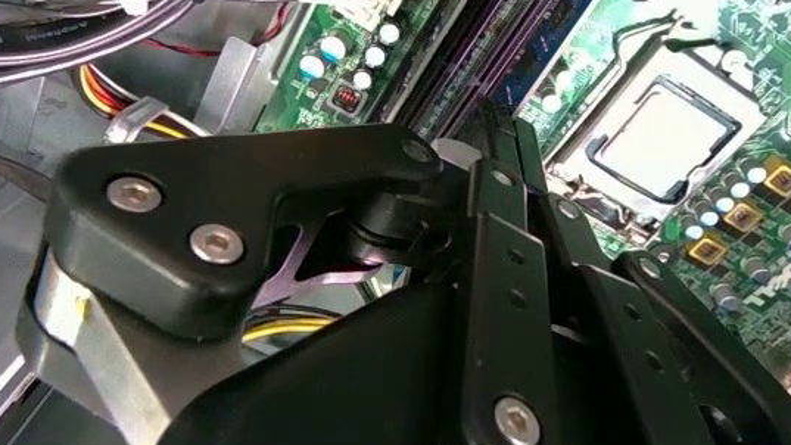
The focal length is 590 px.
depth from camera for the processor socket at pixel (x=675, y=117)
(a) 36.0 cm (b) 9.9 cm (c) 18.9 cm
(c)
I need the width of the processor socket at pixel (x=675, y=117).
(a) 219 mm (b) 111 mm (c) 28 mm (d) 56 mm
(d)
